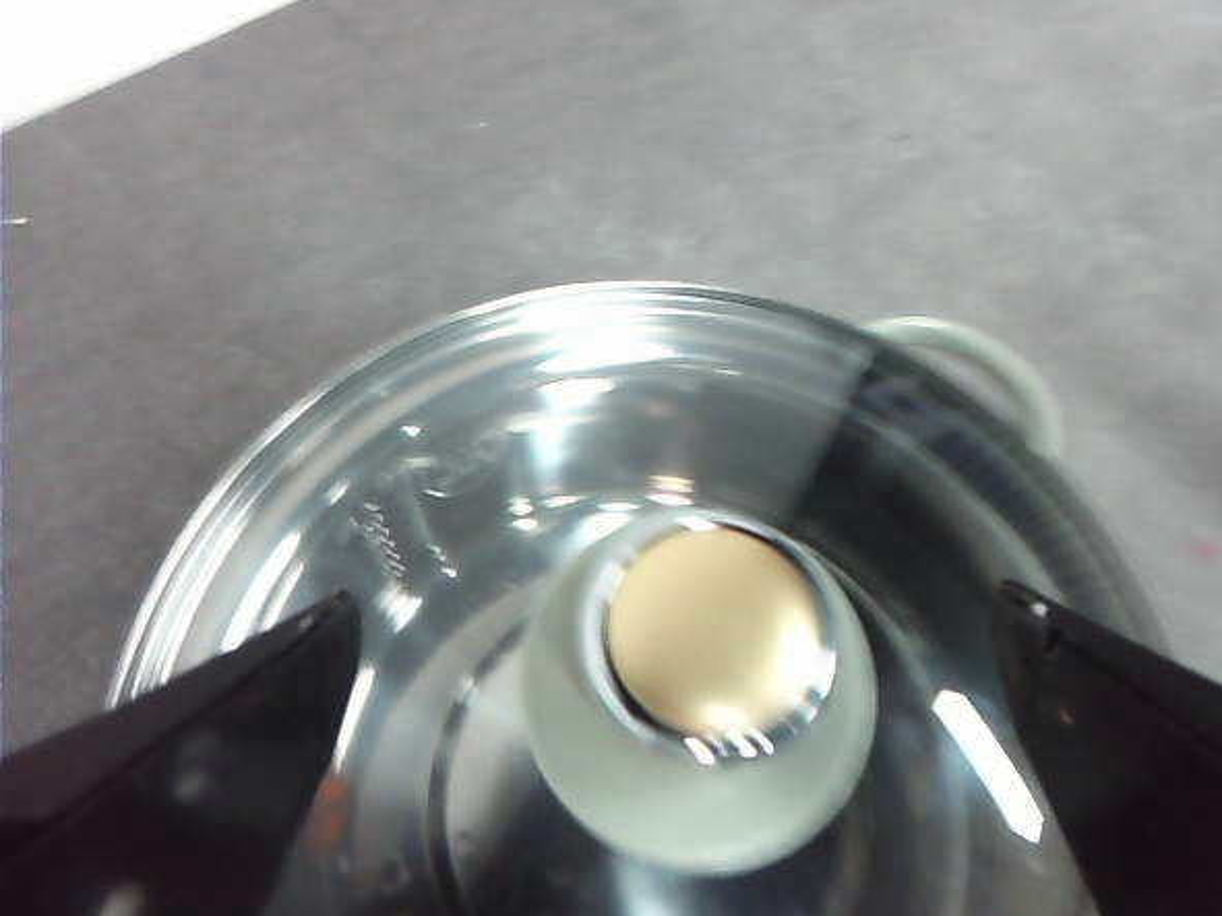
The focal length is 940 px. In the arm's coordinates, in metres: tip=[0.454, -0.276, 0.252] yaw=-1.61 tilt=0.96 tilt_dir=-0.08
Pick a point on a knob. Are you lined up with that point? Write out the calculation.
Knob: pixel (701, 708)
Spot straight below the gripper: (663, 703)
Offset right in the image ≈ 0.007 m
Offset up in the image ≈ -0.001 m
Image right, in the arm's axes = (cos(yaw), sin(yaw)) = (cos(-1.61), sin(-1.61)) = (-0.039, -0.999)
Image up, in the arm's axes = (-sin(yaw), cos(yaw)) = (0.999, -0.039)
Move = offset right × image right + offset up × image up = 0.007 × (-0.039, -0.999) + (-0.001) × (0.999, -0.039) = (-0.001, -0.007) m
Goal = tip + move = (0.454, -0.276) + (-0.001, -0.007) = (0.453, -0.283) m
Distance to move = √((-0.001)² + (-0.007)²) = 0.007 m
Lined up (within 0.02 m)? 0.007 < 0.02, so yes
